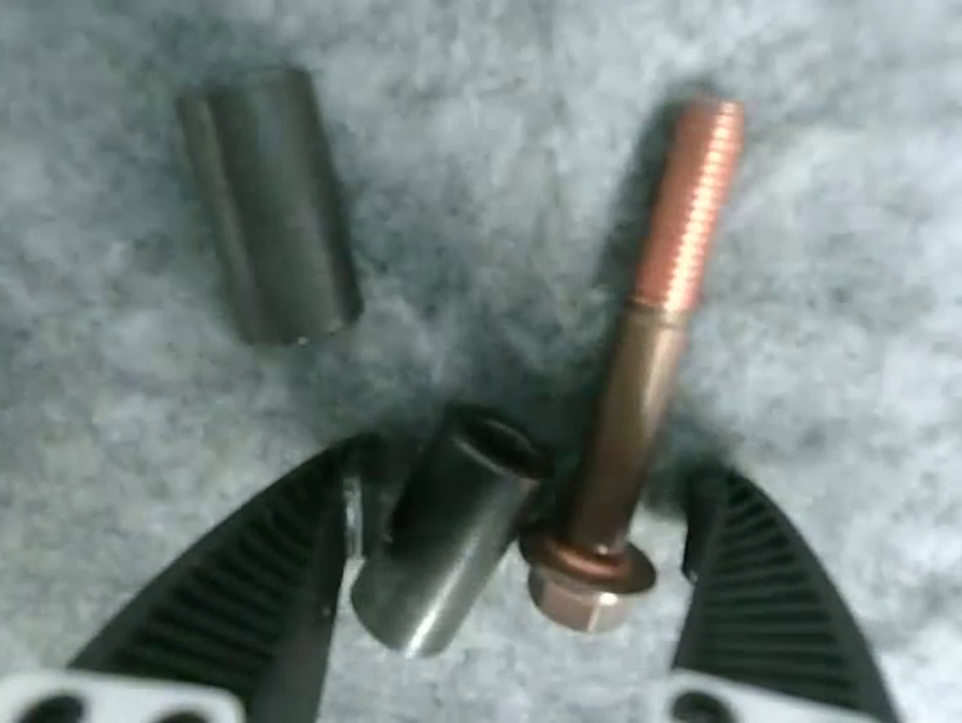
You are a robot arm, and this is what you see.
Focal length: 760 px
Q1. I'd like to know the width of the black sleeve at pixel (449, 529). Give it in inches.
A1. Approx. 0.7 inches.

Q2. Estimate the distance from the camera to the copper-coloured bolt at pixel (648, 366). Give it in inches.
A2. Approx. 4.4 inches.

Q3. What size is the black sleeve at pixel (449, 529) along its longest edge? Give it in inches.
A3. Approx. 1.6 inches.

